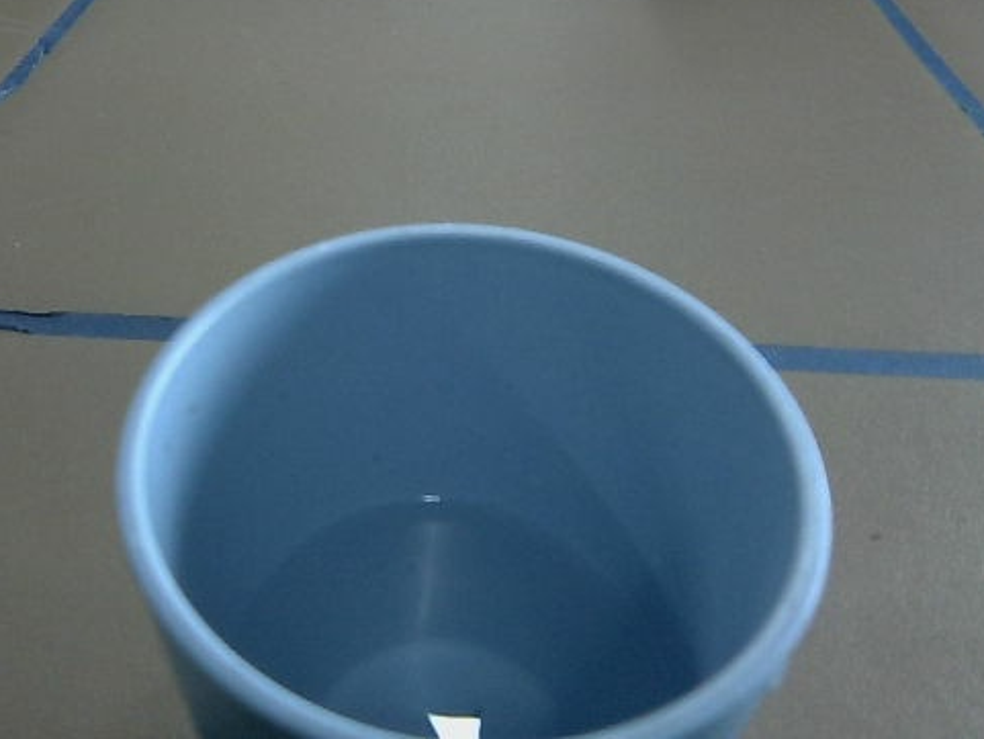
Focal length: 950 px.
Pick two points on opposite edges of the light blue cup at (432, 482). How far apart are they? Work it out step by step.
Actual size ≈ 8.1 cm
Endpoints: (119, 482), (825, 482)
Size in the image = 825 − 119 = 706 px
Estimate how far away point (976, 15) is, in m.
0.463
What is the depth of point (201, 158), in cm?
35.7
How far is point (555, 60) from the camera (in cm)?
42.4
